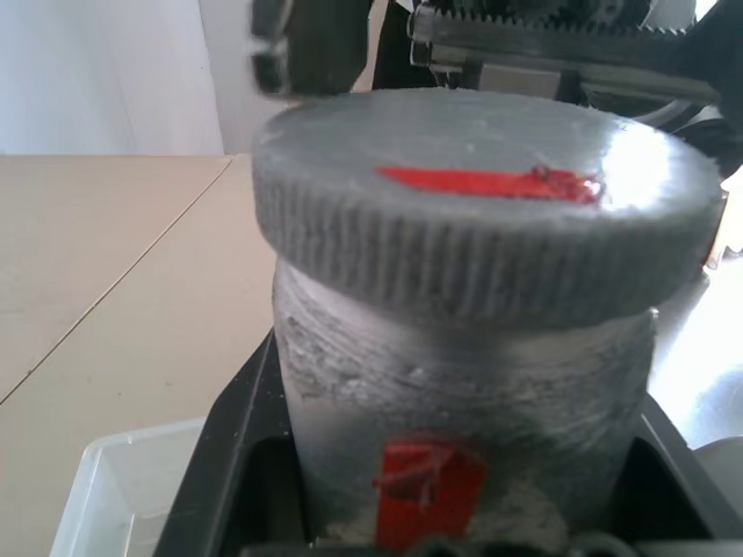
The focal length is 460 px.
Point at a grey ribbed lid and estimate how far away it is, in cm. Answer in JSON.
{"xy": [493, 260], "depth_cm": 4.8}
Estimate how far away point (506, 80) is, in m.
0.090
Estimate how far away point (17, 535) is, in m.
0.202
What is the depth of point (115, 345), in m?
0.321
